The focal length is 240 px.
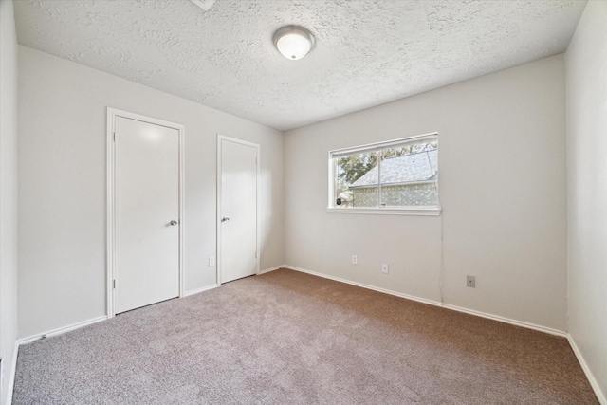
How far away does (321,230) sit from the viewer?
3.78m

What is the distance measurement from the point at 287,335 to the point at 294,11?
8.04ft

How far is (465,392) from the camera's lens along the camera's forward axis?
145 cm

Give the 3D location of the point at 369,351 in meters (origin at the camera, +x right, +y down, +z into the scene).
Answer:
(0.50, 1.14, 1.86)

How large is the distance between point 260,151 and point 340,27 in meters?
2.41

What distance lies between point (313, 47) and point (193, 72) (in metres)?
1.22

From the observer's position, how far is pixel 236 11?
1.61 metres

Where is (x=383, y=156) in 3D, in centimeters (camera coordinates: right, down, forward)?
(107, -62, 323)

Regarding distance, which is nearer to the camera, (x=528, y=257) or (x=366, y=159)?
(x=528, y=257)

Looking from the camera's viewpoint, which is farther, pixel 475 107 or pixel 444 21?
pixel 475 107

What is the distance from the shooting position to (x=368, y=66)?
225 cm

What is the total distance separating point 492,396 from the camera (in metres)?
1.42

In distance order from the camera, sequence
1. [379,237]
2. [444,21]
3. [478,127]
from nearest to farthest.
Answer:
1. [444,21]
2. [478,127]
3. [379,237]

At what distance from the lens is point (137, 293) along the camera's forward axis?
8.46ft

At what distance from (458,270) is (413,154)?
140cm

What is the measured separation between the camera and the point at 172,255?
2.86 m

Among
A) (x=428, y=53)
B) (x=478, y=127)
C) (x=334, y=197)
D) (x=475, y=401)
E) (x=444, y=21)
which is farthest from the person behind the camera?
(x=334, y=197)

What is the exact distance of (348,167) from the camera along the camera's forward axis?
11.8 ft

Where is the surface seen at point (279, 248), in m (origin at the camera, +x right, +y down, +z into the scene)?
(-0.42, 0.81, 4.25)

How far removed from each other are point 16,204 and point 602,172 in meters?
3.95

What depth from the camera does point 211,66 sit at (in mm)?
2271

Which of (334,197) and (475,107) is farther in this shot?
(334,197)

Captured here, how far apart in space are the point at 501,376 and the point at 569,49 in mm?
2520
